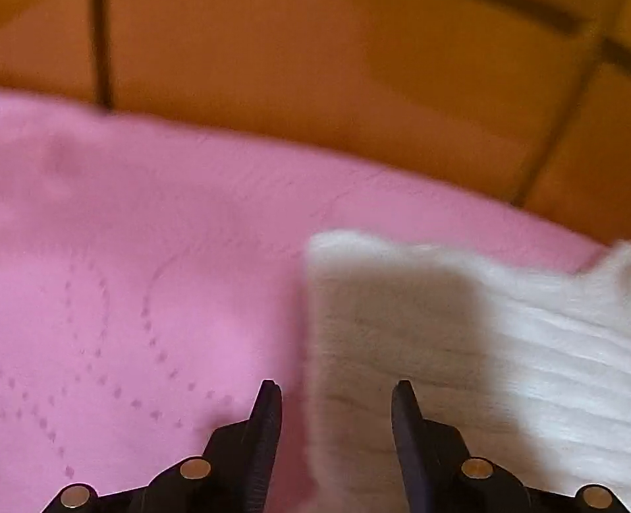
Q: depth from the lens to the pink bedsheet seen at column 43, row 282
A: 6.9 in
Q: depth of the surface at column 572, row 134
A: 11.2 in
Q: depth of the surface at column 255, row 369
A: 6.5 in
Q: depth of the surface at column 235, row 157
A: 11.6 in
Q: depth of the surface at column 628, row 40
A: 8.3 in
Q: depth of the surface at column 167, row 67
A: 12.3 in
